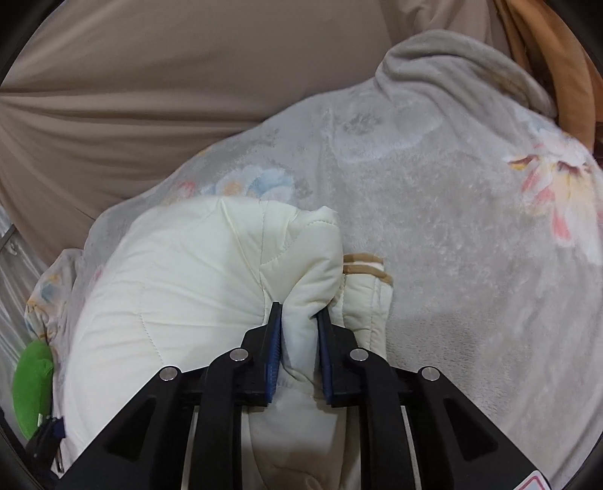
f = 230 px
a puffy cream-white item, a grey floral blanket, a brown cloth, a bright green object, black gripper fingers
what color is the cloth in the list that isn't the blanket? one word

brown

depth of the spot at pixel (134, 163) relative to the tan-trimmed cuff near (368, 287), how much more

approx. 0.323 metres

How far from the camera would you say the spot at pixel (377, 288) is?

approx. 0.122 metres

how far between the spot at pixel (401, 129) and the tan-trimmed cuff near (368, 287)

approx. 0.254 metres

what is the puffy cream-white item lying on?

a grey floral blanket

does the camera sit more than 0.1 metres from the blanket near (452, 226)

yes

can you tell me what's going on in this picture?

a black two-fingered gripper is at a puffy cream-white item with tan trim, which lies on a grey floral blanket in front of brownish fabric.

